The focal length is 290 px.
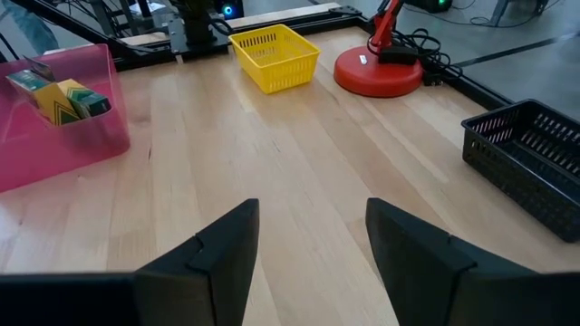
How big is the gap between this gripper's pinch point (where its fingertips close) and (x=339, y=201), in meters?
0.22

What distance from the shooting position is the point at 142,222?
0.31 metres

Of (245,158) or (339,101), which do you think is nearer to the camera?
(245,158)

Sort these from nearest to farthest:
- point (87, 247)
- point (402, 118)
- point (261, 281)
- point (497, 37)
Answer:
point (261, 281), point (87, 247), point (402, 118), point (497, 37)

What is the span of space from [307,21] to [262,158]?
18.60 inches

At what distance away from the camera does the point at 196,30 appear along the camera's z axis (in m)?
0.59

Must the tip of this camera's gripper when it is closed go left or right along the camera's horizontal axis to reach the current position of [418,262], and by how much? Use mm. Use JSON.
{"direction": "right", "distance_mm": 22}

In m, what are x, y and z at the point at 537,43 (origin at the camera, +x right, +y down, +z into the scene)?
(2.127, -1.000, 2.480)

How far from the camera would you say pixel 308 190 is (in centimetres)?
33.4

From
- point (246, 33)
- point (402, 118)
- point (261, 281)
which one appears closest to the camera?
point (261, 281)

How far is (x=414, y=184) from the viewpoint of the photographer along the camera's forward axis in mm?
332

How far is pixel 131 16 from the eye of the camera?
2660mm

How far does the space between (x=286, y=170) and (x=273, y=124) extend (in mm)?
96

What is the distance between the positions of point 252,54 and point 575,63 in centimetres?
281.0

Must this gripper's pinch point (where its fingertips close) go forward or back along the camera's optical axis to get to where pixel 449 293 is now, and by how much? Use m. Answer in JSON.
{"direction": "back", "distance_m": 0.048}

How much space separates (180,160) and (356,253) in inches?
9.62

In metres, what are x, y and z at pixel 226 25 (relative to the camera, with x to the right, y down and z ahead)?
(-0.135, -0.295, 0.637)

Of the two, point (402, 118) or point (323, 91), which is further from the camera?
point (323, 91)

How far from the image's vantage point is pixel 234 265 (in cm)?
7.3

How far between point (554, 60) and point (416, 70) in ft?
8.72

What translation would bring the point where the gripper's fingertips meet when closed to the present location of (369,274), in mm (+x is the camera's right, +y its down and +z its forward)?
(61, 82, 150)

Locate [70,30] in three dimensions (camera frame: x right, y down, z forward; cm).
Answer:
(-38.7, -23.3, 51.7)

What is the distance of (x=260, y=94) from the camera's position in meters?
0.49

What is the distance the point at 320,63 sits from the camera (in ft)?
1.83

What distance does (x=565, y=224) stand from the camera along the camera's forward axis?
0.873 feet

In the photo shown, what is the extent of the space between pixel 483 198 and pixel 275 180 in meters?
0.23
